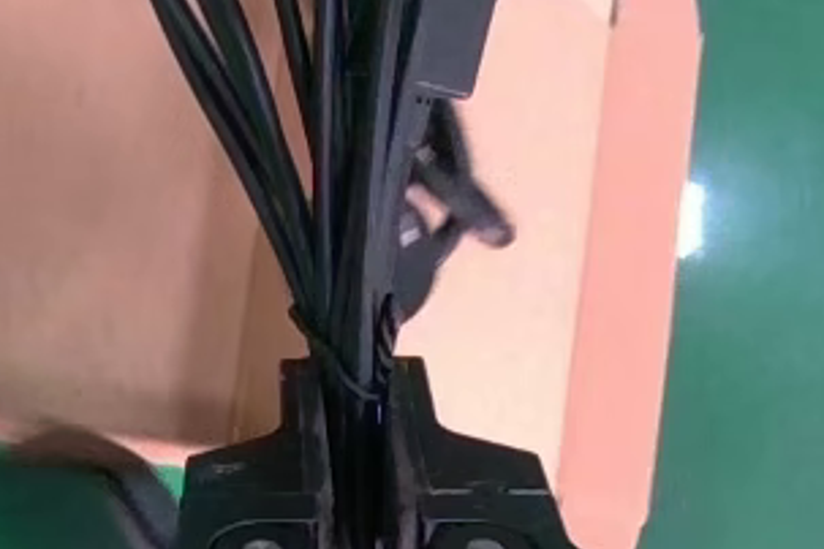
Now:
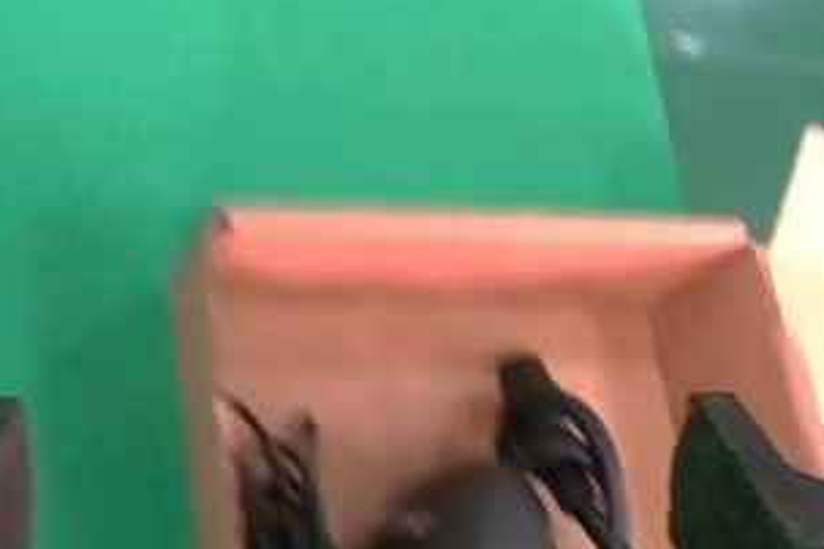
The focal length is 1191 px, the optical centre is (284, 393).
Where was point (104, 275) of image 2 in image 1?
out of view
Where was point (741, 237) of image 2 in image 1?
out of view
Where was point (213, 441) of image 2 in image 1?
out of view
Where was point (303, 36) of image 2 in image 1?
out of view
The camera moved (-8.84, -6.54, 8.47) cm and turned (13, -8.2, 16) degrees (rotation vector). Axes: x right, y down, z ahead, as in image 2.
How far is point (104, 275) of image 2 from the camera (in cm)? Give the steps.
Match in image 1: out of view, so can't triangulate
Depth by eye ≈ 33.6 cm
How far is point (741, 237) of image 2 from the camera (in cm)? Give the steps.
Match in image 1: out of view, so can't triangulate
Depth by eye ≈ 37.3 cm
